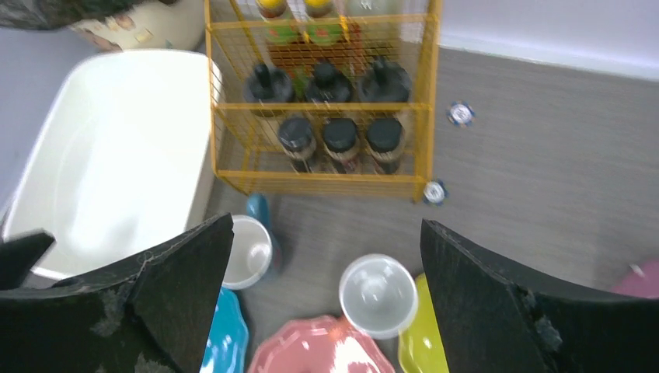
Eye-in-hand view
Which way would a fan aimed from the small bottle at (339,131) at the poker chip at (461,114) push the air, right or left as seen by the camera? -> Right
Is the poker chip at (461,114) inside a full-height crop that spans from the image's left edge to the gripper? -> No
